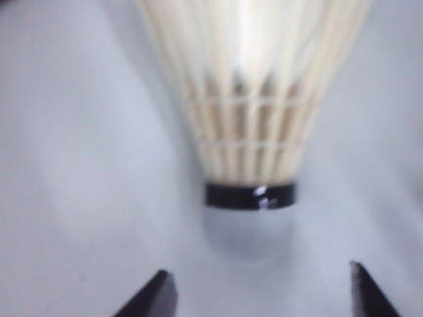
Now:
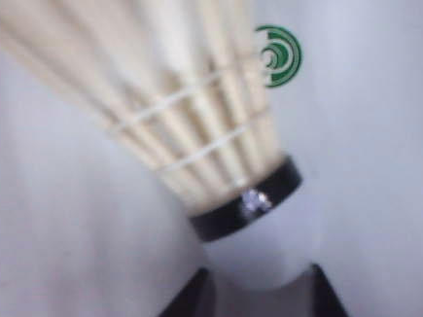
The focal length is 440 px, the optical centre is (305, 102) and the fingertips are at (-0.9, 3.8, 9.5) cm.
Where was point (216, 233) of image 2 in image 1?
[218, 204]
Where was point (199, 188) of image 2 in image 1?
[220, 167]
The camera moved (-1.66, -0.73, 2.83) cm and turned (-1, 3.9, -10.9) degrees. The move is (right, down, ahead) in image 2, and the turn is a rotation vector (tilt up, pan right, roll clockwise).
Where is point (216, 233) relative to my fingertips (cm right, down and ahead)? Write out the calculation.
In image 1: (218, 204)
Lens distortion: small
With the camera's turn undone = (218, 204) rotated by (1, -3.9, 10.9) degrees = (170, 176)
Disparity in y = 176 − 233 = -57 px
Pixels from centre = 176 − 102 = 74 px
Depth = (focal length × move down − pixels from centre × move ahead) ÷ disparity = (440 × (-0.73) − 74 × 2.83) ÷ (-57) = (-321.2 − 209.42) ÷ (-57) = -530.62 ÷ (-57) = 9.3 cm
Right of the camera = (x − centre x) × depth ÷ focal length = (216 − 305) × 9.3 ÷ 440 = -1.9 cm
Down from the camera = (y − centre y) × depth ÷ focal length = (233 − 102) × 9.3 ÷ 440 = 2.8 cm
Offset = (right, down, depth) − fingertips = (-1.9, 2.8, 9.3) − (-0.9, 3.8, 9.5) = (-1.0, -1.0, -0.2) cm
Between the fingers? yes
